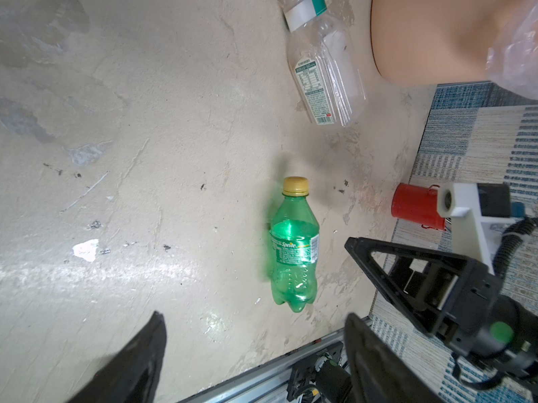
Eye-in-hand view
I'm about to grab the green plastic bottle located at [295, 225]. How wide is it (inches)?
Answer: 2.2 in
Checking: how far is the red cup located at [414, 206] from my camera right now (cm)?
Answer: 56.5 cm
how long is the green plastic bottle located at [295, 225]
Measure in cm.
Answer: 15.8 cm
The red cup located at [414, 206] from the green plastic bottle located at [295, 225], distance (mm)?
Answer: 465 mm
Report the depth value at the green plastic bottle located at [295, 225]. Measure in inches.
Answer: 10.3 in
